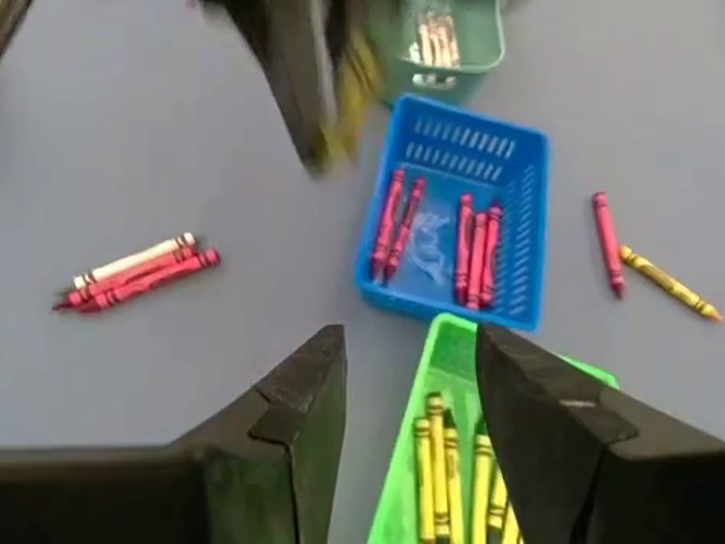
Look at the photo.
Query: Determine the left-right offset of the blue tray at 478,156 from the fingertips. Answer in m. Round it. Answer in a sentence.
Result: With respect to the gripper tips, the lateral displacement of the blue tray at 478,156 is 0.08 meters to the right.
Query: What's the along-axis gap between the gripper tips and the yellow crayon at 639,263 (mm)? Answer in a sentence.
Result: Looking down the gripper's axis, the fingertips are behind the yellow crayon at 639,263 by 259 millimeters.
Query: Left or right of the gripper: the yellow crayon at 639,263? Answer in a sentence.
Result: From the hand's current position, the yellow crayon at 639,263 is to the right.
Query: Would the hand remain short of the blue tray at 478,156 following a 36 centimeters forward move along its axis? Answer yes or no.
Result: No.
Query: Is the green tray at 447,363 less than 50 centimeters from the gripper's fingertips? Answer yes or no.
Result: Yes.
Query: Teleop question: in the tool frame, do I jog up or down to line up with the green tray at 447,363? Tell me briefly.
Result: Move down.
